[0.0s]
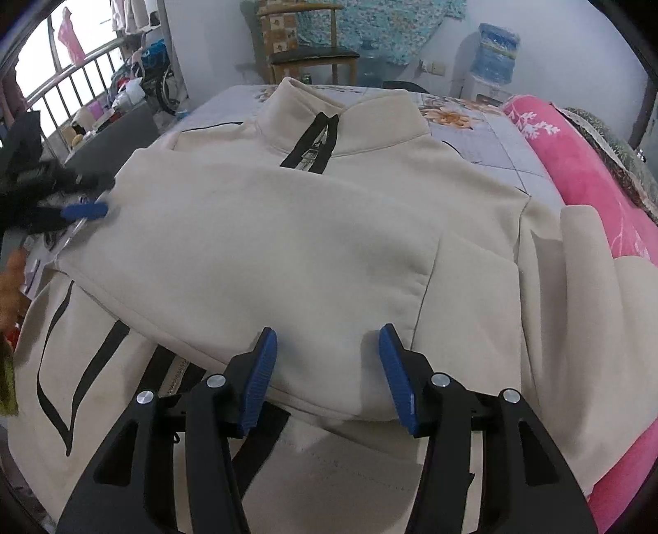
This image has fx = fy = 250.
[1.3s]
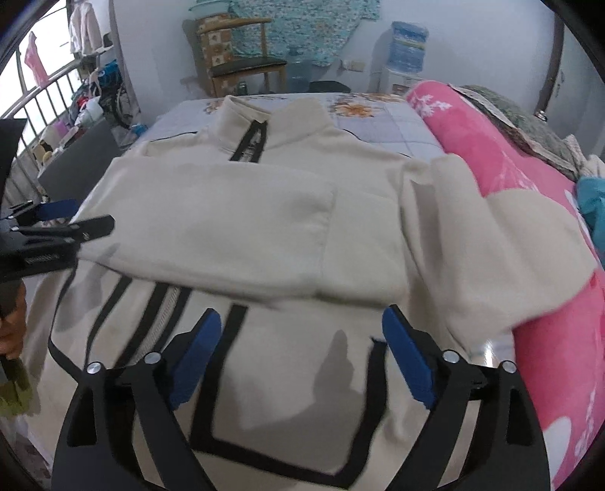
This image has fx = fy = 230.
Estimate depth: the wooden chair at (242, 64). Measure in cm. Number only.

97.7

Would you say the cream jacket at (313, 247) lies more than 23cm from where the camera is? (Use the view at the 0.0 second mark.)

nope

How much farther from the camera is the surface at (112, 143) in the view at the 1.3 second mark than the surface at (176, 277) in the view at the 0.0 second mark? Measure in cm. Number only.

78.7

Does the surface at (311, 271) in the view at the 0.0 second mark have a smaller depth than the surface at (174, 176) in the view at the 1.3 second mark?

yep

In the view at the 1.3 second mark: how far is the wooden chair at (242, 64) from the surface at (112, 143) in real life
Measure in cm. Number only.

89.2

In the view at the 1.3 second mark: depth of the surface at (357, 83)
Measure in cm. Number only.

142.9

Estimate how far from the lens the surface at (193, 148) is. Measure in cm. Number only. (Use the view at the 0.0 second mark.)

25.1

